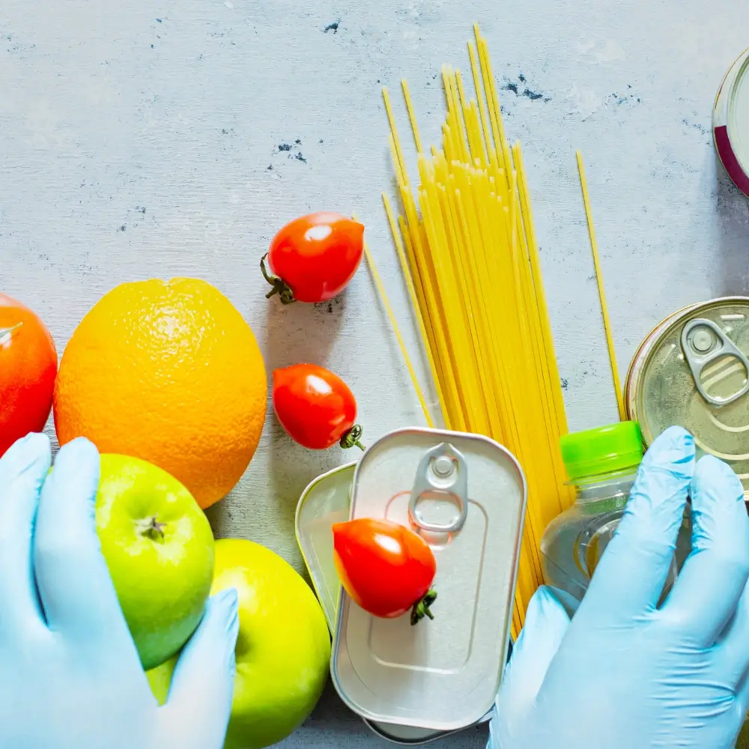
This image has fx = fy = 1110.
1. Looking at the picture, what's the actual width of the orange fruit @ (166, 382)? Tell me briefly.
Just about 7.4 cm.
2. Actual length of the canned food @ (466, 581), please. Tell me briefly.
Looks like 10.8 cm.
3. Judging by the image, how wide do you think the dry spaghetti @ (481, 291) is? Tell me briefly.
About 5.0 cm across.
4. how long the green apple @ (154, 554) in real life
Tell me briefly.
I'd say 6.1 cm.
